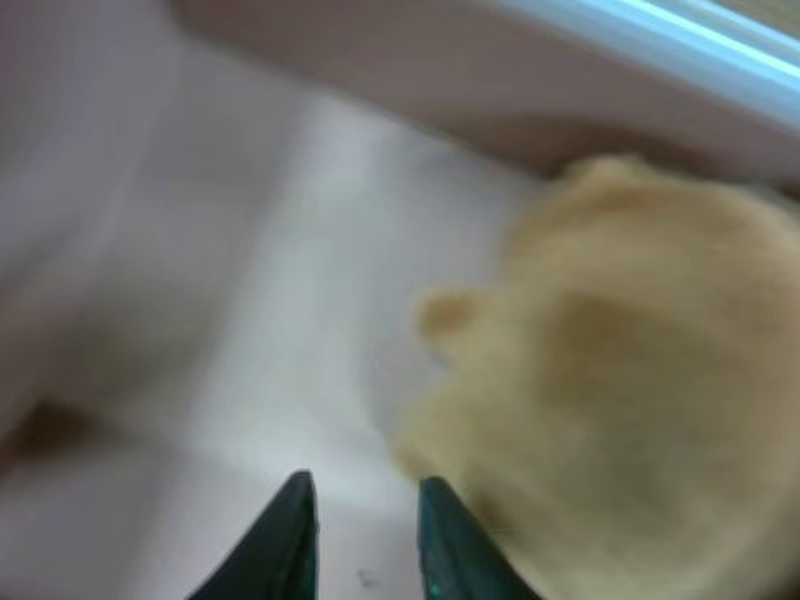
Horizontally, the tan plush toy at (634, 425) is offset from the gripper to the right.
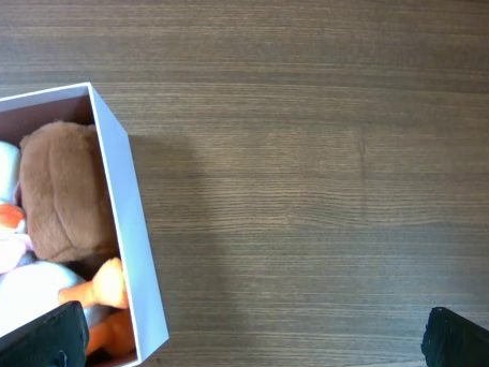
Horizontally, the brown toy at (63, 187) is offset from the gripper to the left.
